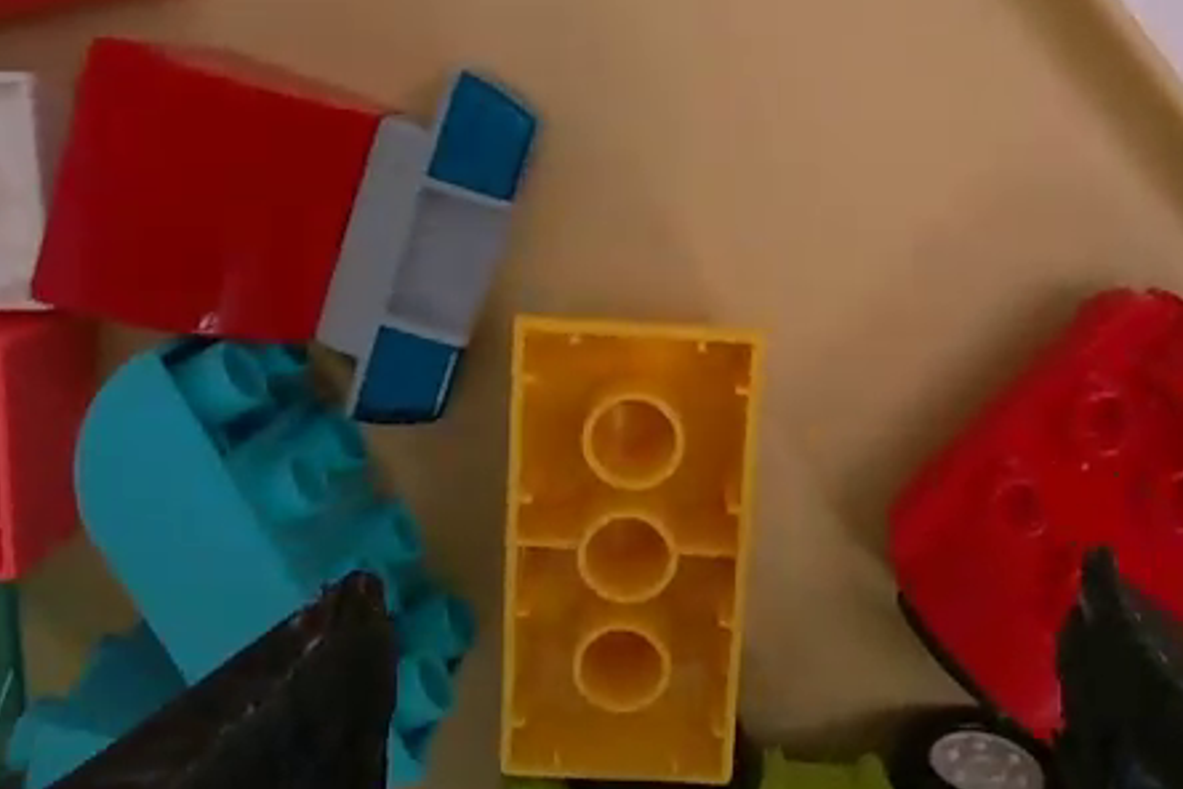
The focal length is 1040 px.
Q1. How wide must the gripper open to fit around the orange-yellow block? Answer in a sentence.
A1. The real width of the orange-yellow block is roughly 31 mm.

